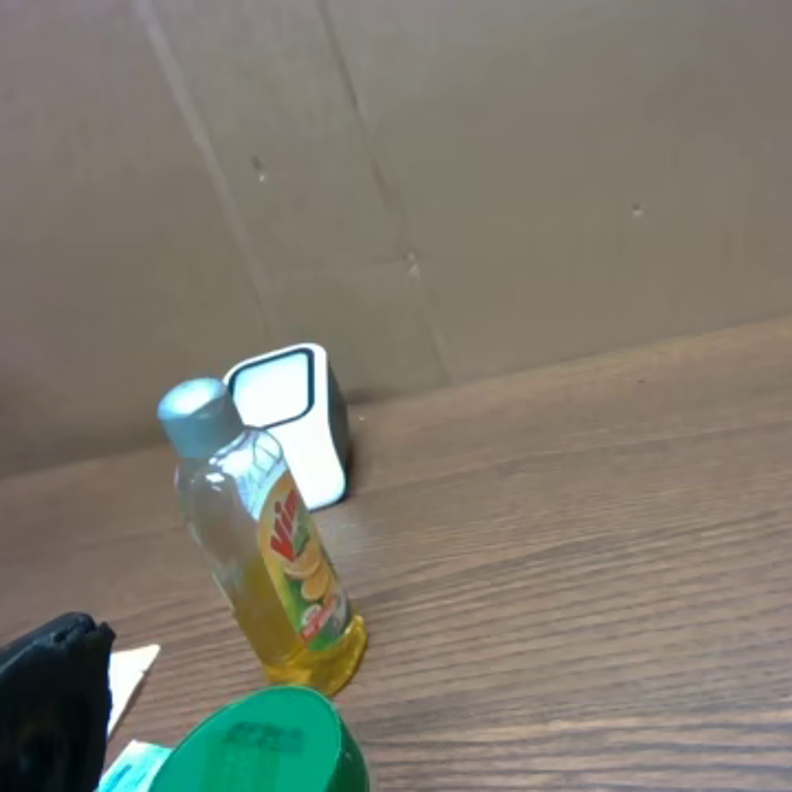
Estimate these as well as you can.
Input: remaining fingertip advance to the green-lidded jar? Report lengths in inches.
Output: Approximately 3.4 inches
Input: remaining fingertip advance to the bottle at pixel column 249, row 520? Report lengths in inches.
Output: Approximately 7.5 inches
Input: How much higher or lower than the tool line is the green-lidded jar, as seen by the wrist camera? Report lengths in inches.
Output: Down by 4.9 inches
Input: Which direction and how far sideways to align the fingertips with the green-lidded jar? Report lengths in inches.
Output: Left by 2.7 inches
Input: is the bottle at pixel column 249, row 520 on the gripper's right side
(Y/N)
Output: N
